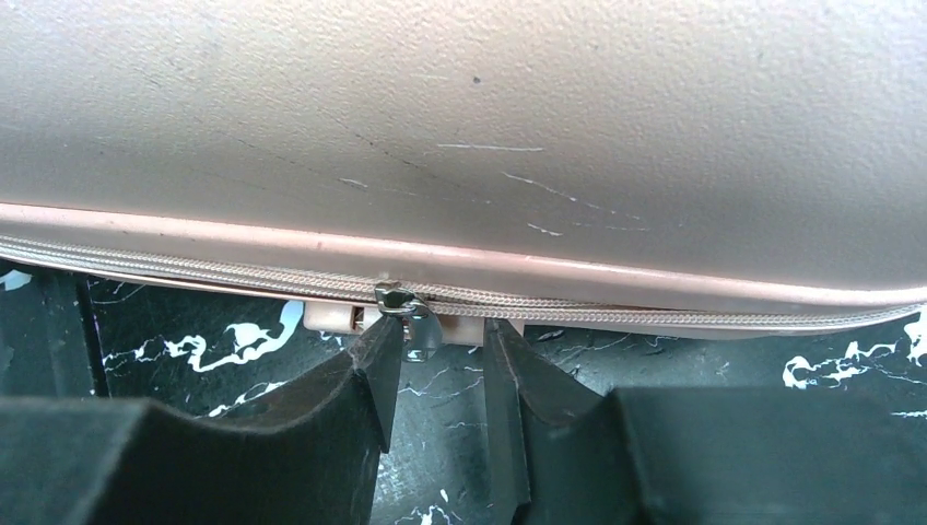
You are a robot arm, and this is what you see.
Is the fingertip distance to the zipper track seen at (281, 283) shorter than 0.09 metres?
yes
